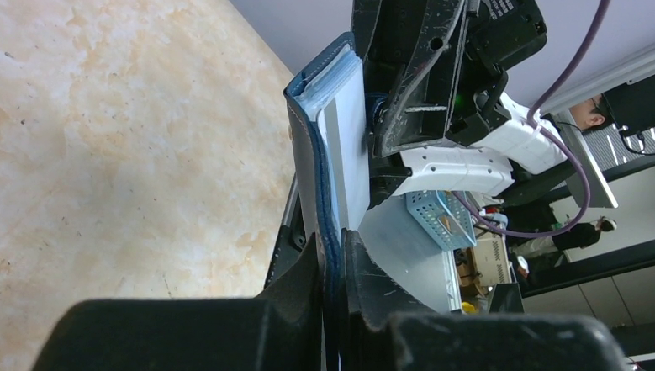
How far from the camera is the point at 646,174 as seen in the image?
373.6cm

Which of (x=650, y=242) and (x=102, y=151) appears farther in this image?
(x=650, y=242)

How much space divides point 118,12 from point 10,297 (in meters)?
0.314

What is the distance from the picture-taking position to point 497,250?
2.944 meters

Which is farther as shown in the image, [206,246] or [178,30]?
[178,30]

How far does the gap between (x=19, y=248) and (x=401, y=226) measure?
2.147 ft

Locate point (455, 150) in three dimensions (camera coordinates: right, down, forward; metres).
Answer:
(0.180, -0.050, 0.507)

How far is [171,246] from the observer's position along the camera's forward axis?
33.9cm

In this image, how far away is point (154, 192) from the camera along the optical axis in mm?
347

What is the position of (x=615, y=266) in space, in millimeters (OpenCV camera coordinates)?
(2810, 788, 3422)

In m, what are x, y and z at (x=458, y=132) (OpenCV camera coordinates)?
(0.132, -0.053, 0.363)

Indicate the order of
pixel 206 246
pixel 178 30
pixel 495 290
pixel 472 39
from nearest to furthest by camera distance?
pixel 472 39, pixel 206 246, pixel 178 30, pixel 495 290

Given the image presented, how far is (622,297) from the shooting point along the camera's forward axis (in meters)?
3.413

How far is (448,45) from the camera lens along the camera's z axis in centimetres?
23.3

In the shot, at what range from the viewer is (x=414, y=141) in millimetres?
238

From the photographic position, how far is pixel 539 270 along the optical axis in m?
3.820

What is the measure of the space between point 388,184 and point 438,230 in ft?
1.514

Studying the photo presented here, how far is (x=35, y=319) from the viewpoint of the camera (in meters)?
0.238

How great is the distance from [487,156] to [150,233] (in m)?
0.445

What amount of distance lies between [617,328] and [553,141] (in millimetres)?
4180

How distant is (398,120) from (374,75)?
0.165 ft

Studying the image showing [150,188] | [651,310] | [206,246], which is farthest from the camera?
[651,310]

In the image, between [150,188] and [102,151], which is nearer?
[102,151]
